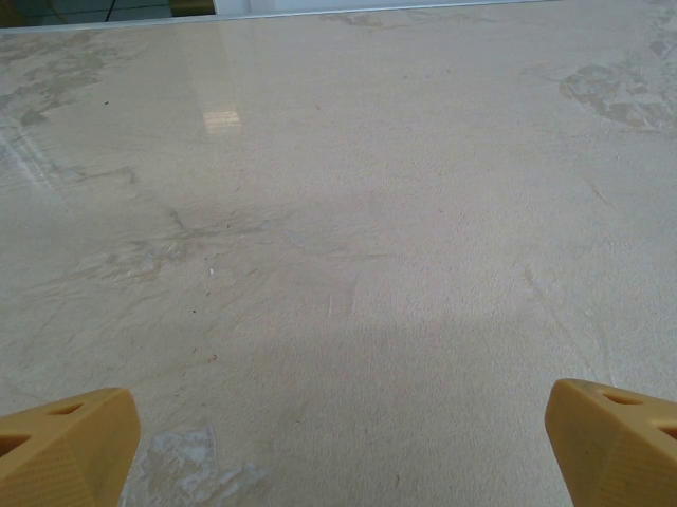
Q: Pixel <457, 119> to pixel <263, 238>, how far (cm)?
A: 15.0
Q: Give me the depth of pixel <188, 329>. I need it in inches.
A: 6.9
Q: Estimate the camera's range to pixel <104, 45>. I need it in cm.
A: 33.6
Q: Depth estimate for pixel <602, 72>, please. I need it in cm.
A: 29.7
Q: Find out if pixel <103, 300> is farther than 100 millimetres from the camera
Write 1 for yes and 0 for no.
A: 1
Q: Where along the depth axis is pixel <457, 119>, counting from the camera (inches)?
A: 10.4
